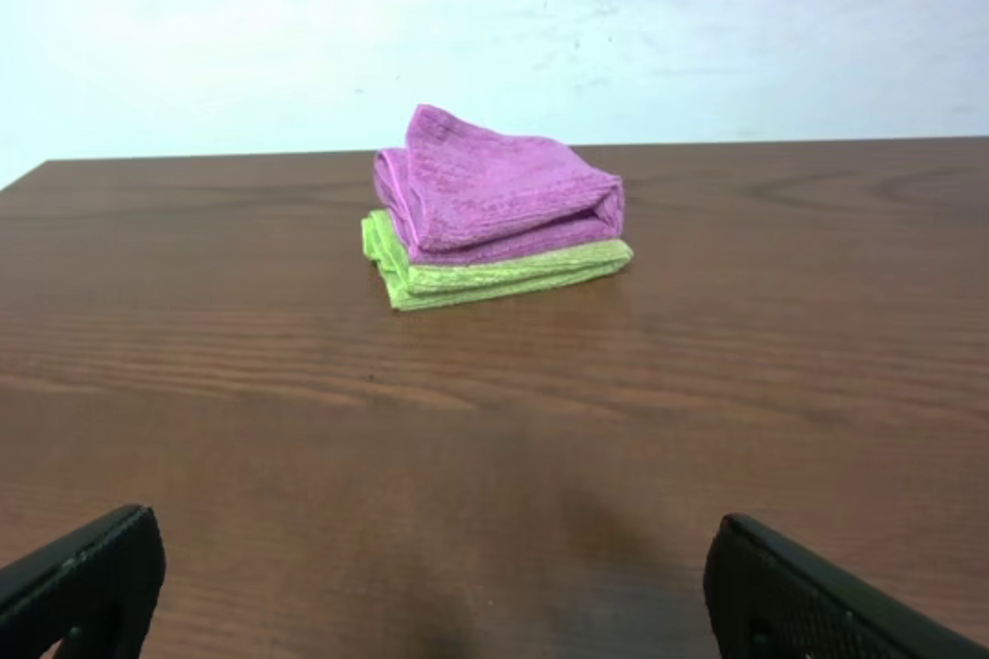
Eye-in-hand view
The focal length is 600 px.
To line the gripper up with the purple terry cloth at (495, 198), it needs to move 41 millimeters right.
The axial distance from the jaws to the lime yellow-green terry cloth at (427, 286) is 274 millimeters.
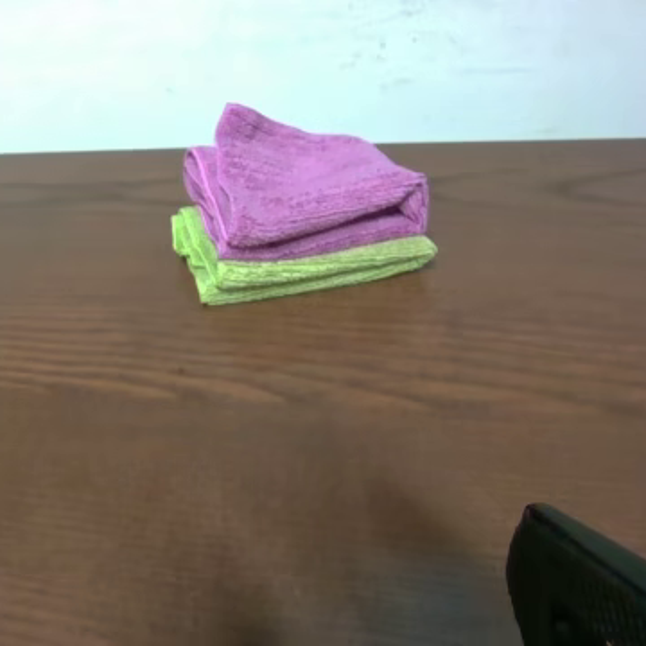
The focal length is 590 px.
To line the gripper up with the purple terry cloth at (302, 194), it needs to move 41 millimeters right.
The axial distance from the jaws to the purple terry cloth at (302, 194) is 297 millimeters.
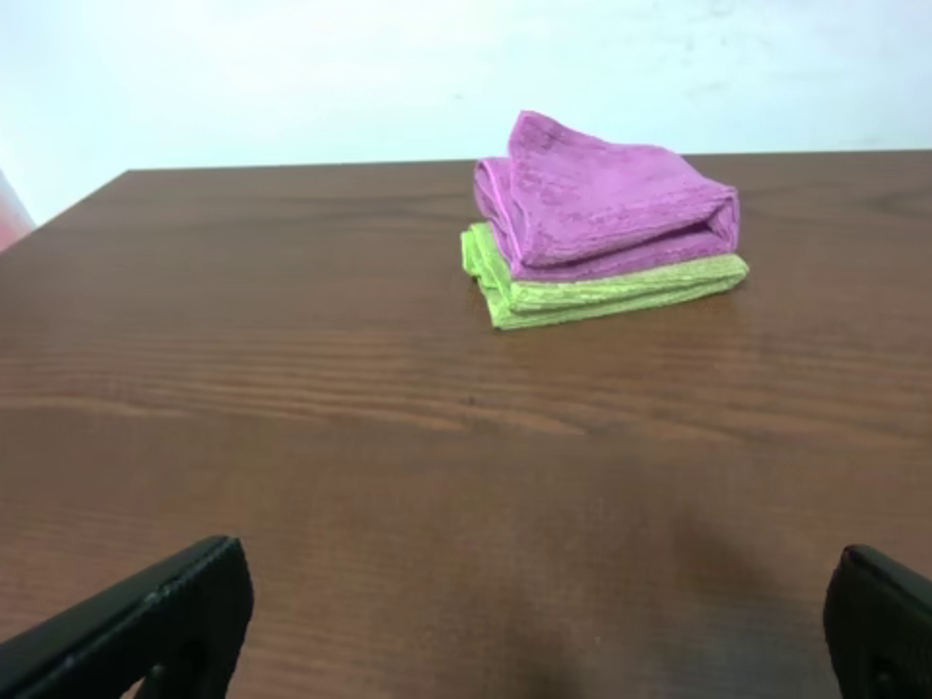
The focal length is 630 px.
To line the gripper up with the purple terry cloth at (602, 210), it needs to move 41 millimeters right.
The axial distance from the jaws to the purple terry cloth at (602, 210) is 296 millimeters.
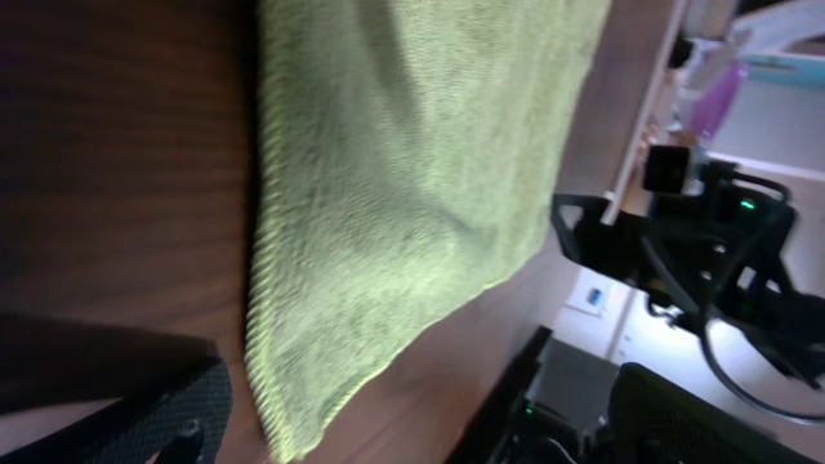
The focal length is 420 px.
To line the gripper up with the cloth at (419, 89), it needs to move 2 millimeters right.
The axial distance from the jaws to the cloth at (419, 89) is 63 millimeters.
